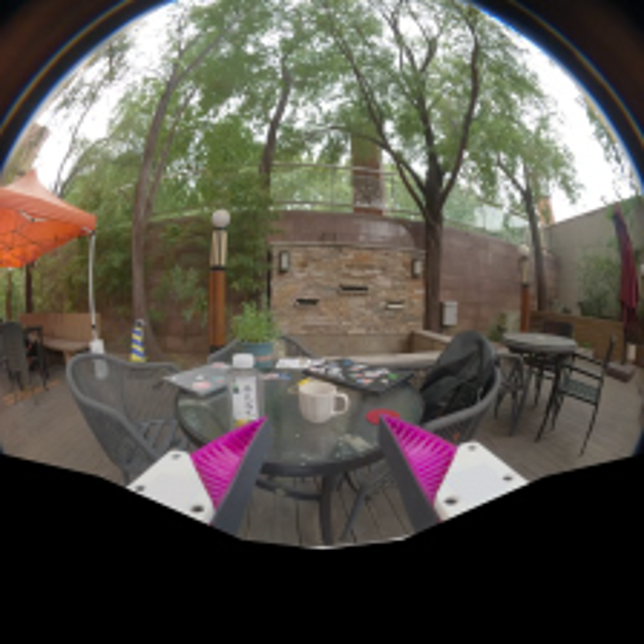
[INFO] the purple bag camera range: can't see any purple bag
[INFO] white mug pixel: (320,401)
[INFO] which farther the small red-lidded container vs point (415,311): not in view
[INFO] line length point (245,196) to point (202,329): 1.9m
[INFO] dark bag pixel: (455,375)
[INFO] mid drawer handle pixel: mid drawer handle not visible
